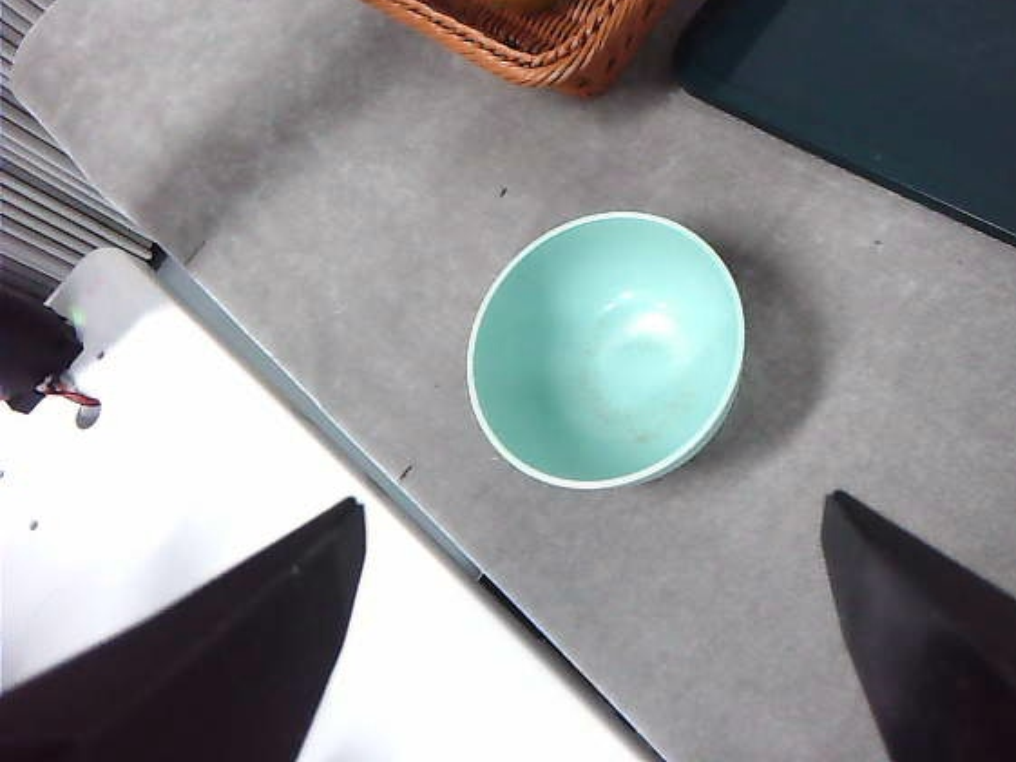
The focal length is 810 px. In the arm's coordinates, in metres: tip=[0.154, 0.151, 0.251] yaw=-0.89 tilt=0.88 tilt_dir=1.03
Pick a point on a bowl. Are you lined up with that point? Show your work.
Bowl: at (607, 352)
Going straight down, the gripper lands at: (815, 641)
Offset right in the picture ≈ -0.079 m
Offset up in the picture ≈ 0.126 m
Picture right, in the arm's axes = (cos(yaw), sin(yaw)) = (cos(-0.89), sin(-0.89)) = (0.629, -0.777)
Picture up, in the arm's axes = (-sin(yaw), cos(yaw)) = (0.777, 0.629)
Move = offset right × picture right + offset up × picture up = -0.079 × (0.629, -0.777) + 0.126 × (0.777, 0.629) = (0.048, 0.141) m
Goal = tip + move = (0.154, 0.151) + (0.048, 0.141) = (0.202, 0.292) m
Length of the move = √(0.048² + 0.141²) = 0.149 m
Lined up (within 0.02 m)? 0.149 ≥ 0.02, so no
